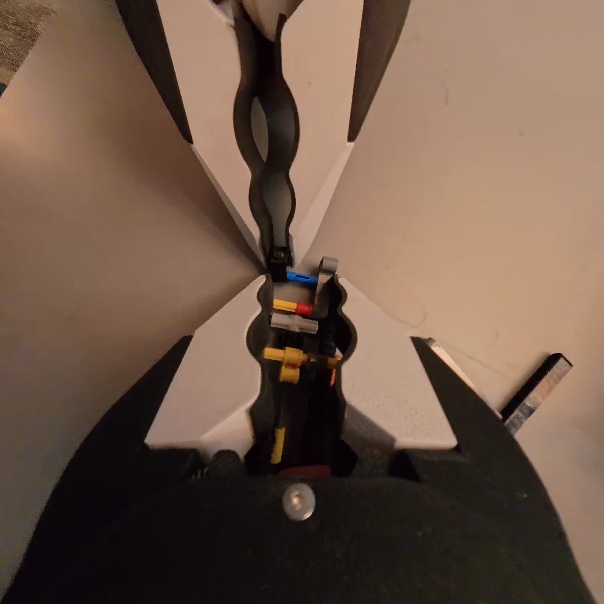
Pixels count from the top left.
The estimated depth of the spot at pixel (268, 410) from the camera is 7.7 cm.
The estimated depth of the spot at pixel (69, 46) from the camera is 16.6 cm.
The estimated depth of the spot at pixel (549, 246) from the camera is 16.7 cm.
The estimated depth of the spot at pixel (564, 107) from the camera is 18.0 cm.
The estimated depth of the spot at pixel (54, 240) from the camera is 15.2 cm.
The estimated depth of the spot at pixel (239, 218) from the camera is 13.1 cm.
